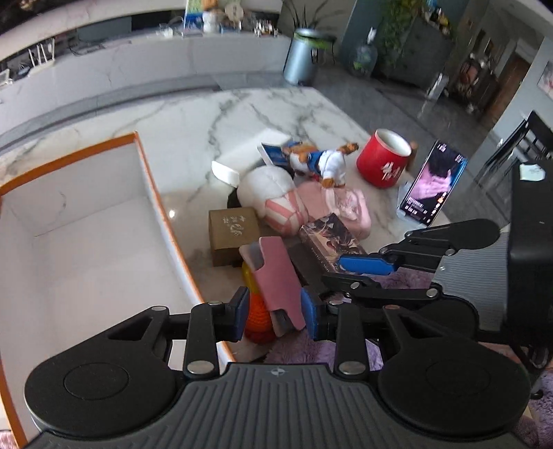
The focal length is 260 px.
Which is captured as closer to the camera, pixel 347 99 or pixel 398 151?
pixel 398 151

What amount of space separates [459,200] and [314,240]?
5.336 ft

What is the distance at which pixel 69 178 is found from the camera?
0.791 ft

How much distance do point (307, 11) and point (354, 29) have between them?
66.2 centimetres

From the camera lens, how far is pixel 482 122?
3159 millimetres

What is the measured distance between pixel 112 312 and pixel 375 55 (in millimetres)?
2753

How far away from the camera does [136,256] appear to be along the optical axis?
0.942 ft

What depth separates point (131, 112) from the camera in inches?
18.08

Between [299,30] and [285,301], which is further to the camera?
[299,30]

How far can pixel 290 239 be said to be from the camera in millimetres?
324

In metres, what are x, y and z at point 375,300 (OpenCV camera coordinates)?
(0.065, 0.046, 0.156)

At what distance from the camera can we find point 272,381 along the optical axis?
55 millimetres

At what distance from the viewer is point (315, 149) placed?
39.2 centimetres

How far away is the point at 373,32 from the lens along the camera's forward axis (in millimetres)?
1804

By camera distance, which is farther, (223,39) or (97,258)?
(223,39)

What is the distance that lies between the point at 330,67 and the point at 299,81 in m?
0.823

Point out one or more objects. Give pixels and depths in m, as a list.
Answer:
- brown carton (233,235): 0.288 m
- orange ball (257,311): 0.240 m
- plush doll (273,197): 0.306 m

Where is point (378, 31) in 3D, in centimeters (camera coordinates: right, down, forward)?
(102.9, -202.2, 185.6)
